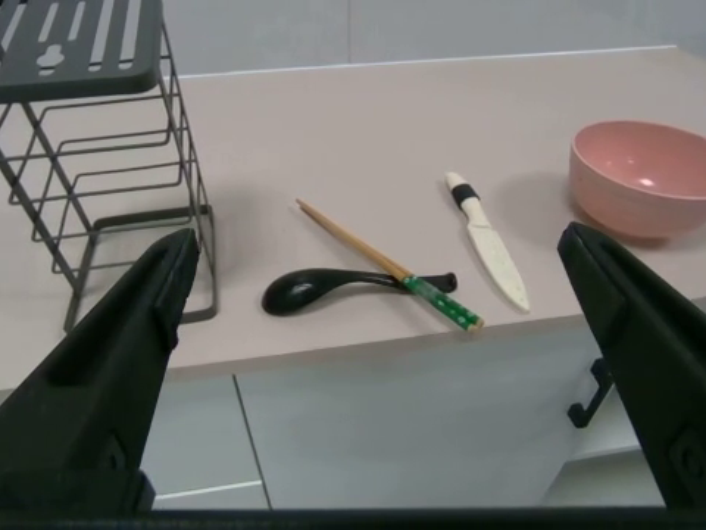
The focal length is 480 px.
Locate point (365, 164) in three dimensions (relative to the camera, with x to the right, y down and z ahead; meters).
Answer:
(0.015, -0.120, 0.582)

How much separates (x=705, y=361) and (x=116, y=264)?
449 millimetres

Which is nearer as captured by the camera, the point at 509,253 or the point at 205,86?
the point at 509,253

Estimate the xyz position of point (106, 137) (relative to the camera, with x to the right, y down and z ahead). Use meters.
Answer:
(-0.320, -0.165, 0.626)

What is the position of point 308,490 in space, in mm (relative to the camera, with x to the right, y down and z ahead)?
(-52, 260, 552)

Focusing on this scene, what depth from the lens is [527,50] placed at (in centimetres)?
89.3

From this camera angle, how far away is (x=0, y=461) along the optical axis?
64 millimetres

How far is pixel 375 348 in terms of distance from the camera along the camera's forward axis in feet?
1.23

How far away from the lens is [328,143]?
0.62 m

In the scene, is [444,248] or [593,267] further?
[444,248]

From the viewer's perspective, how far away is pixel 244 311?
0.40 metres

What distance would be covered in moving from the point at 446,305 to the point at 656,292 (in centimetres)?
27.0

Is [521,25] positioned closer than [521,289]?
No

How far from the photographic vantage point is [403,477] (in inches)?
22.42

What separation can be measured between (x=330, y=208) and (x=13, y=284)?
30.1 centimetres

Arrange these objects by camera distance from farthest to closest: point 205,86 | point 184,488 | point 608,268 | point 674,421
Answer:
1. point 205,86
2. point 184,488
3. point 608,268
4. point 674,421

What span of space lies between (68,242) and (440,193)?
15.04 inches

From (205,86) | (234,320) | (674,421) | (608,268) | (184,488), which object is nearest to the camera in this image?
(674,421)

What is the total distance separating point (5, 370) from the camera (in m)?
0.36

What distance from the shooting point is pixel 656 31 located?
0.92 meters

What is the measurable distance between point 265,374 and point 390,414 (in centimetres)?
14.2

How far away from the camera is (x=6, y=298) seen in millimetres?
416

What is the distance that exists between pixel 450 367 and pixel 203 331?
0.21 meters
